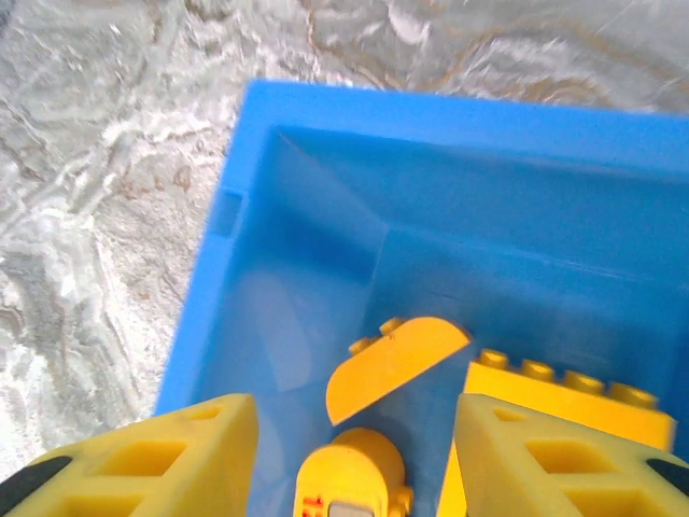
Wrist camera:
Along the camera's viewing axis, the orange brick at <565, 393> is 0.14 m out.
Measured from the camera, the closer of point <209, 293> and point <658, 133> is point <658, 133>.
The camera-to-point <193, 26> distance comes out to 0.27 m.
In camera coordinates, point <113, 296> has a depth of 0.26 m.
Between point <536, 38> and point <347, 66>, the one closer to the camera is point <536, 38>.
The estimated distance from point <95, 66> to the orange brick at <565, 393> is 0.35 m.
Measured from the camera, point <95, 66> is 0.30 m away.
